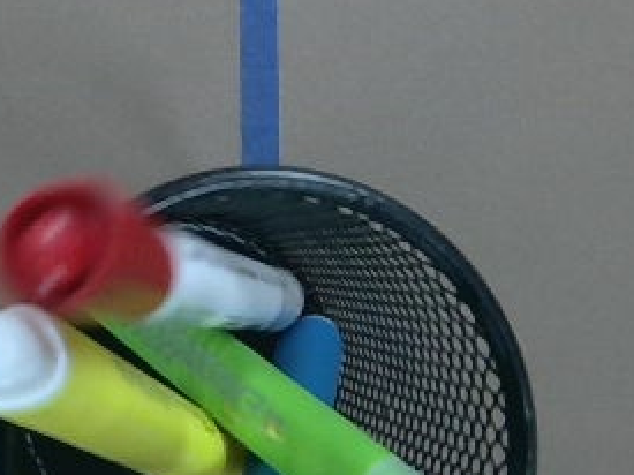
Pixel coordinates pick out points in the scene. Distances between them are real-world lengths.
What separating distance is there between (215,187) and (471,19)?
5.20 inches

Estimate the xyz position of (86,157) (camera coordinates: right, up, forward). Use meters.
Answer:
(-0.057, 0.020, 0.259)

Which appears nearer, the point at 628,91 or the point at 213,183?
the point at 213,183

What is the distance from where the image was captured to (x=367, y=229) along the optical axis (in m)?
0.194

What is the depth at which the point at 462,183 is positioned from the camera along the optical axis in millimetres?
288

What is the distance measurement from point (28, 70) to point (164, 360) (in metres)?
0.100

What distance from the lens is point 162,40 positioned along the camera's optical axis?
265mm

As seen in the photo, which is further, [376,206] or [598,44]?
[598,44]

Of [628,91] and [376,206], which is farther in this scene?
[628,91]

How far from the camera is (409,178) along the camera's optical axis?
28.3 centimetres

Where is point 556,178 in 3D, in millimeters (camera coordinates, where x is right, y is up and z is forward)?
(63, 16, 296)

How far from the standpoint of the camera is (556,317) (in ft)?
0.969

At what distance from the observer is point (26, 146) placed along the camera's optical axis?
10.03 inches

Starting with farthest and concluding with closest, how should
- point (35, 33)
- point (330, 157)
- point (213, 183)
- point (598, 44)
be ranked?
point (598, 44)
point (330, 157)
point (35, 33)
point (213, 183)

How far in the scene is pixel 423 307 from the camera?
213 mm

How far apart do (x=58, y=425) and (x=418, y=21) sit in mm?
172

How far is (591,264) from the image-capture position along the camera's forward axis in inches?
11.74

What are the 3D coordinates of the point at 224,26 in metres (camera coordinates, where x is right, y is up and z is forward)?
(-0.023, 0.054, 0.269)

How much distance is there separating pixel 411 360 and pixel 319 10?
0.099 m

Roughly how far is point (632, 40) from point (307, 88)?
93mm

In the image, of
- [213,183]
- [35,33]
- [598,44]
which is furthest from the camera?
[598,44]

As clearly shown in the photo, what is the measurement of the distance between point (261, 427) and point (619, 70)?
16.7cm

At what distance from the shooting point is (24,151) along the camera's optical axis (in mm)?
255
